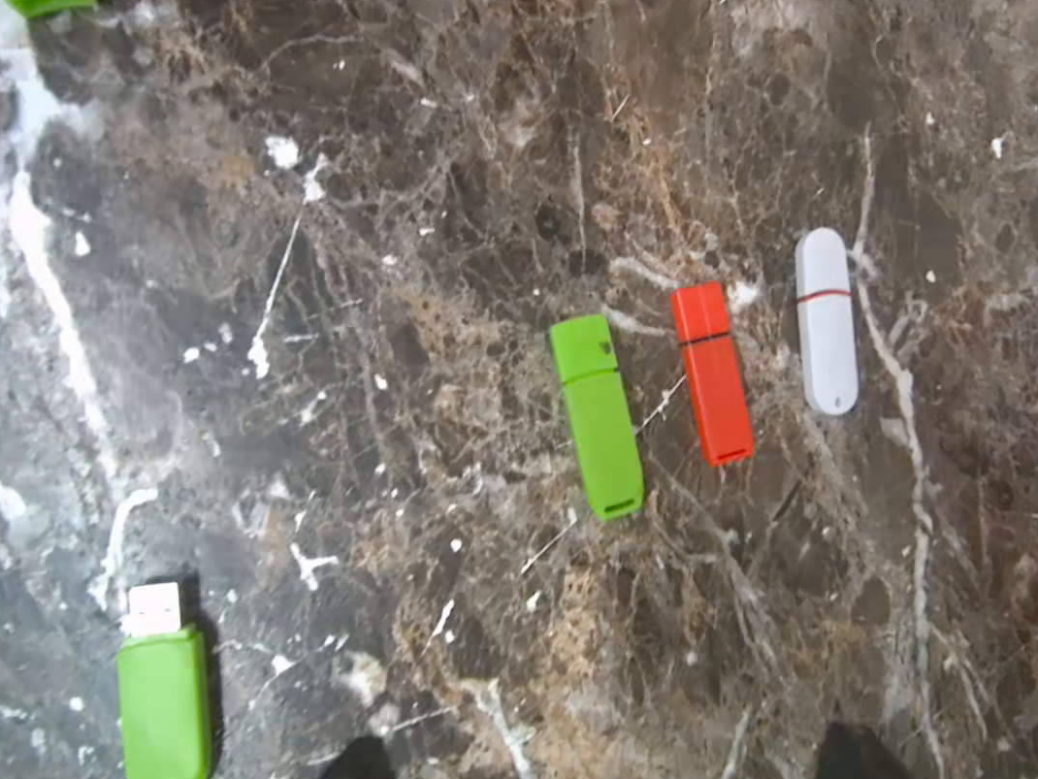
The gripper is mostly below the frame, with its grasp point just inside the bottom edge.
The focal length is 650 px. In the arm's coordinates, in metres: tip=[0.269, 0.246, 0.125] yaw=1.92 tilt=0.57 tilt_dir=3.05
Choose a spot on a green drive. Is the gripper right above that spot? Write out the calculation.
Green drive: at (163, 719)
Spot straight below the gripper: (518, 582)
Offset right in the image ≈ -0.095 m
Offset up in the image ≈ -0.028 m
Image right, in the arm's axes = (cos(yaw), sin(yaw)) = (cos(1.92), sin(1.92)) = (-0.342, 0.940)
Image up, in the arm's axes = (-sin(yaw), cos(yaw)) = (-0.940, -0.342)
Move = offset right * image right + offset up * image up = -0.095 * (-0.342, 0.940) + (-0.028) * (-0.940, -0.342) = (0.059, -0.080) m
Goal = tip + move = (0.269, 0.246) + (0.059, -0.080) = (0.328, 0.166) m
Distance to move = sqrt(0.059^2 + (-0.080)^2) = 0.099 m
Lined up (within 0.02 m)? 0.099 >= 0.02, so no
